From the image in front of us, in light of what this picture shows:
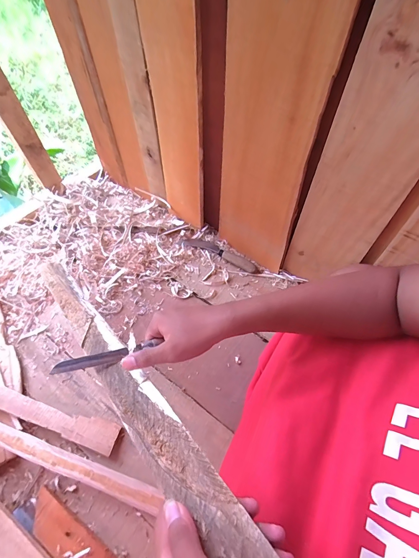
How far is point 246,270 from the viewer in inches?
27.28

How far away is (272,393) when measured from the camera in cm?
39.7

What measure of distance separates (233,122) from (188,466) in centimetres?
48.8

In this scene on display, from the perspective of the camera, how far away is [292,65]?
375 mm

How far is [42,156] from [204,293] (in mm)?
535

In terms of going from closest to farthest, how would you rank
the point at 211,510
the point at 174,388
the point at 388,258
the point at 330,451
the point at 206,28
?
the point at 211,510, the point at 330,451, the point at 206,28, the point at 388,258, the point at 174,388

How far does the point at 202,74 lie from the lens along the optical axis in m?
0.464

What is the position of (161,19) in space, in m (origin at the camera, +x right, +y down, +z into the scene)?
(-0.072, -0.391, 0.440)

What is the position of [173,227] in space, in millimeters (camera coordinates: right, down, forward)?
(-94, -133, 761)

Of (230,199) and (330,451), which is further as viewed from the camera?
(230,199)

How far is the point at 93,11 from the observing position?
0.506 meters

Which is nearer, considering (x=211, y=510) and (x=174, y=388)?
(x=211, y=510)

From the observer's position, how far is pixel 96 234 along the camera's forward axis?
2.472 feet

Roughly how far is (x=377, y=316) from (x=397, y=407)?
107 millimetres

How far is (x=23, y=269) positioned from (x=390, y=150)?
2.452 ft

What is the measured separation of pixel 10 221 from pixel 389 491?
0.895 m

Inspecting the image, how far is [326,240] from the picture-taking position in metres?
0.548

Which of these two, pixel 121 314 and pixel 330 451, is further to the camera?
pixel 121 314

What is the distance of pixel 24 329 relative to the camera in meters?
0.624

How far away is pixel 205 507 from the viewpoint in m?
0.251

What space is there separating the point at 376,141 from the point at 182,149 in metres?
0.362

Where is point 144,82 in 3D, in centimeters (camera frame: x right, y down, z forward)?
(-11.9, -36.3, 54.1)

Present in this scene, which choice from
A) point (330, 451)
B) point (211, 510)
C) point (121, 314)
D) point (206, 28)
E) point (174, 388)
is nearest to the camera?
point (211, 510)
